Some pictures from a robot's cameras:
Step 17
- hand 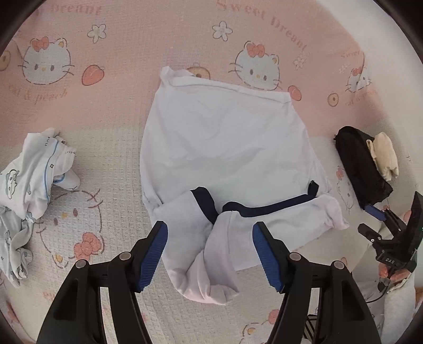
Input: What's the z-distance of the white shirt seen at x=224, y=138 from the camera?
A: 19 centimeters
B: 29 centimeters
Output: B
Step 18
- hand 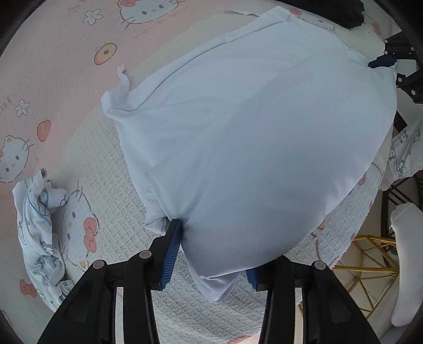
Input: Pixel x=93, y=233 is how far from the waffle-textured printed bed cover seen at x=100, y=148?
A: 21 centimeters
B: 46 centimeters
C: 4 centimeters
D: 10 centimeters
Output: D
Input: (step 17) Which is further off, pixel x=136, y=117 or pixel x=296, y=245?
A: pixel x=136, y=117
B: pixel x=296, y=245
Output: A
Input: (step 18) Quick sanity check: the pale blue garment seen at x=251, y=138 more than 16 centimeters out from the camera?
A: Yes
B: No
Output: B
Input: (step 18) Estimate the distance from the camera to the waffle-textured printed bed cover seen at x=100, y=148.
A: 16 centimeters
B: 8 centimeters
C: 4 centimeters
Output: A
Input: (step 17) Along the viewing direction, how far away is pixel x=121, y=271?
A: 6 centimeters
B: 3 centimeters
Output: A
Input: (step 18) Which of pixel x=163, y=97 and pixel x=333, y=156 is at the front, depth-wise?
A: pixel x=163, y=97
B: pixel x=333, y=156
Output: B
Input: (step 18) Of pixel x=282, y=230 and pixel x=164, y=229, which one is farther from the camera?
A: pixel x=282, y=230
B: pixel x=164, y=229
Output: B
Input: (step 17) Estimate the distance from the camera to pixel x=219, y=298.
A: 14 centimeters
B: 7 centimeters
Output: A
